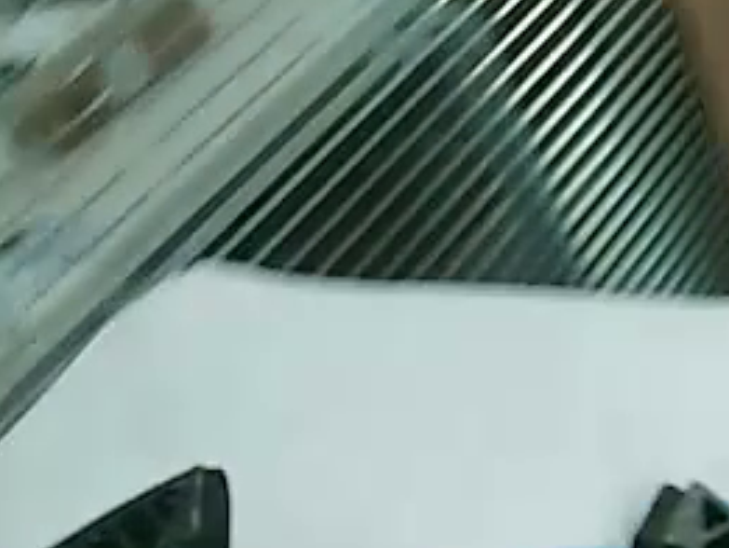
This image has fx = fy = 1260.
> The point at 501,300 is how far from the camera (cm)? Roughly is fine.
It's 64cm away.
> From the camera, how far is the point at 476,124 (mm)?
That's 1092mm.
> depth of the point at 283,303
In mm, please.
Somewhere near 740mm.
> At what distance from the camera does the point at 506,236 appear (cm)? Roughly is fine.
That's 113cm.
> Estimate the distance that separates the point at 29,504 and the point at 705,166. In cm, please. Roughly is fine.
Looks like 88cm.
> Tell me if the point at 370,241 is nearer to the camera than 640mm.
Nope.
